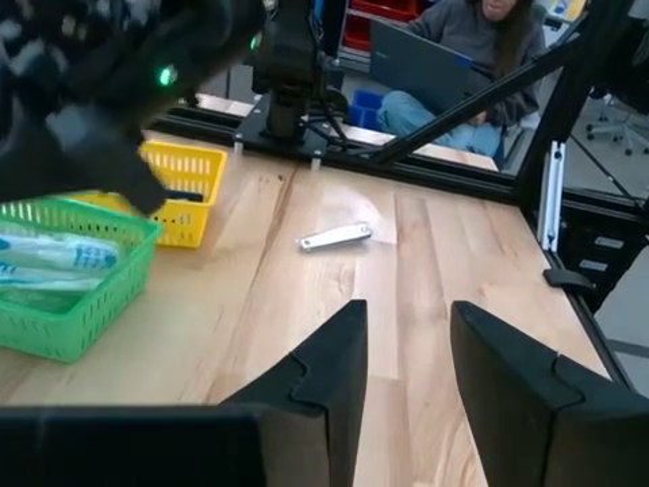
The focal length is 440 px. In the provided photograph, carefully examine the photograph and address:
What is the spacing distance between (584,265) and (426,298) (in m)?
0.39

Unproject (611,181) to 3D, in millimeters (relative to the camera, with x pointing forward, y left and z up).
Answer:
(3022, -2130, 458)

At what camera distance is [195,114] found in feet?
2.18

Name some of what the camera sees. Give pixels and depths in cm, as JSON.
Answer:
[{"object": "green tray", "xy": [57, 318], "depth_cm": 26.9}, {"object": "yellow tray", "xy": [187, 188], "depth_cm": 49.3}]

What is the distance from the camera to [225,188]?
20.91 inches

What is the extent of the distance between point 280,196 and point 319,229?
77 mm

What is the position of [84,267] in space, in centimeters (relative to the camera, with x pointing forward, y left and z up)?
(33.7, 17.3, -1.7)

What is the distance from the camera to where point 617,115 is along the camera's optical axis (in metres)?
4.09

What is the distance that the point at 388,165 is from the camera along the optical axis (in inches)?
24.55

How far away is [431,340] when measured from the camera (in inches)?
14.76

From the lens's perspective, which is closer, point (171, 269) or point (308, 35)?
point (171, 269)

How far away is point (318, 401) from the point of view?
0.06 metres

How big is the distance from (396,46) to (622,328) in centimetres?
147.9

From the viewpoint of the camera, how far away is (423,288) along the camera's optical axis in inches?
17.03

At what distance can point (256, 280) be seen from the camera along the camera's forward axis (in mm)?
405

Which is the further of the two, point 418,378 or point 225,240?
point 225,240

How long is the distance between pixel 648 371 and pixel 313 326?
1756 mm

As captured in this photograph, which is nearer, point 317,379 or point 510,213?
point 317,379
